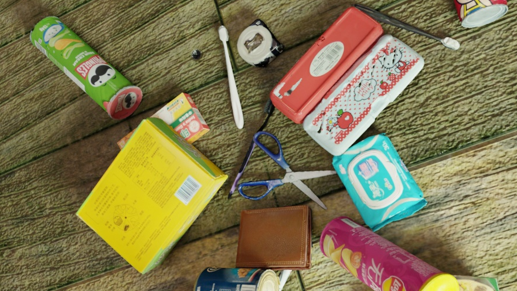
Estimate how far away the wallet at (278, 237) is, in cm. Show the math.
Edges: (238, 237), (311, 237)
Physical span across the line of sight ≈ 11.5 cm
Span in the image = 311 - 238 = 73 px
Focal length ≈ 540 px
Depth = focal length × physical span / span in the image = 540 × 11.5 / 73 = 85.1 cm
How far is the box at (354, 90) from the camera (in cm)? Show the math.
Edges: (398, 39), (310, 136)
Physical span across the line of sight ≈ 20.0 cm
Span in the image = √((398 - 310)² + (136 - 39)²) = 131 px
Depth = focal length × physical span / span in the image = 540 × 20.0 / 131 = 82.4 cm
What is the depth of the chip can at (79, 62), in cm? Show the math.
Edges: (35, 25), (135, 111)
Physical span across the line of sight ≈ 23.8 cm
Span in the image = √((135 - 35)² + (111 - 25)²) = 132 px
Depth = focal length × physical span / span in the image = 540 × 23.8 / 132 = 97.4 cm
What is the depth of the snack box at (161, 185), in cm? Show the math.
Edges: (192, 145), (109, 246)
Physical span across the line of sight ≈ 21.6 cm
Span in the image = √((192 - 109)² + (246 - 145)²) = 131 px
Depth = focal length × physical span / span in the image = 540 × 21.6 / 131 = 89.0 cm
